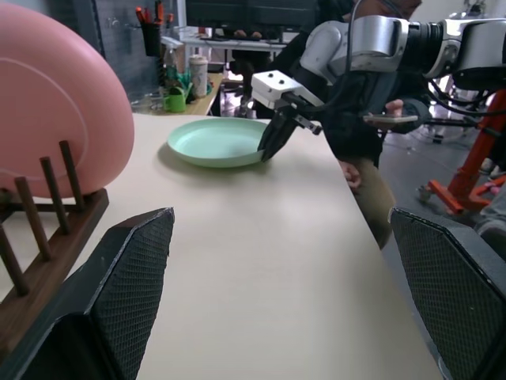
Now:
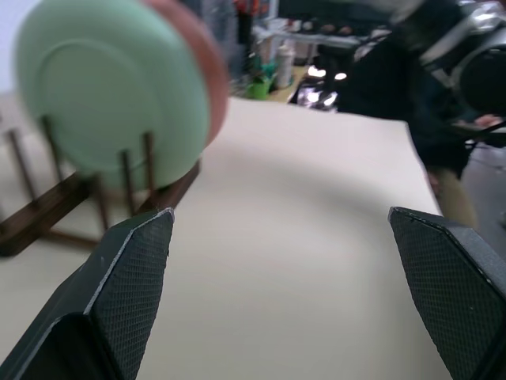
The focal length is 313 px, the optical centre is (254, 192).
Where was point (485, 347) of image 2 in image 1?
on the gripper
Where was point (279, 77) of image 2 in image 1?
[196, 86]
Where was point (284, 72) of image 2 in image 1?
[200, 81]
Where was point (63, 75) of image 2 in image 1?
out of view
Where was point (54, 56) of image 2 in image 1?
out of view
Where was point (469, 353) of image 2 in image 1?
on the gripper
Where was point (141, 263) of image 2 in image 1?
on the gripper
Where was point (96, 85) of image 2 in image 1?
out of view
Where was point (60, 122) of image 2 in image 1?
out of view
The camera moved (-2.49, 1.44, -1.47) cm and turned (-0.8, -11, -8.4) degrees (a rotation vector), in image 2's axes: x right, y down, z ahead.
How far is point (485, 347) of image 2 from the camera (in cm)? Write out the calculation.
In image 1: it moves with the camera, so can't triangulate
Estimated depth ≈ 6.1 cm
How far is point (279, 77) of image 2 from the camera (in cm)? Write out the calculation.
In image 1: (196, 86)
Lens distortion: small
Without the rotation = (196, 86) rotated by (0.8, 11, 8.4) degrees = (273, 80)
Shift in x = 273 - 279 = -6 px, too small to triangulate
Estimated depth ≈ 119.0 cm
